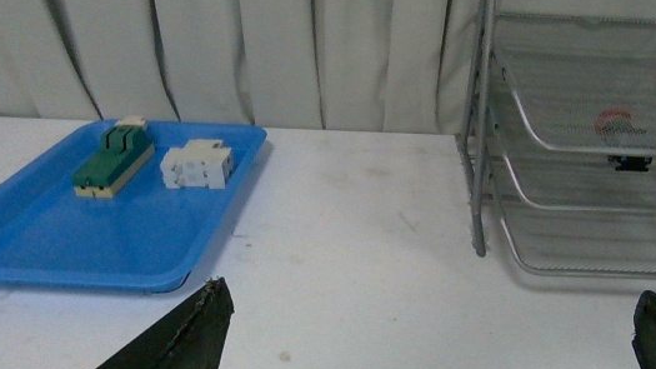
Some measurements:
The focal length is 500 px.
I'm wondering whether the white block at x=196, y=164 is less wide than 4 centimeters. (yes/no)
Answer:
No.
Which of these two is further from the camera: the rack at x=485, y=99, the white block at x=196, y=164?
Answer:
The white block.
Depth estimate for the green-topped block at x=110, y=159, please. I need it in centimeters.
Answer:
62.0 centimeters.
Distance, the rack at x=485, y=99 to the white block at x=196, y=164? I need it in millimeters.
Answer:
348 millimeters.
